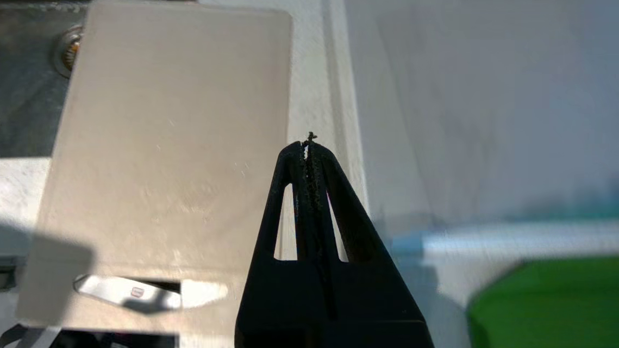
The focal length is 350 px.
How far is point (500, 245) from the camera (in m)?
0.34
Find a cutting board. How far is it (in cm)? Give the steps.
Location: (170, 140)
Edge pixels: (126, 330), (203, 6)
Apparent size = sqrt((203 - 126)^2 + (330 - 6)^2) = 333 px
True size: about 37.1 cm
Depth = focal length * true size / apparent size = 350 * 37.1 / 333 = 39.0 cm
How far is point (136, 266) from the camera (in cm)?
35.1
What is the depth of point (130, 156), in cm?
37.7
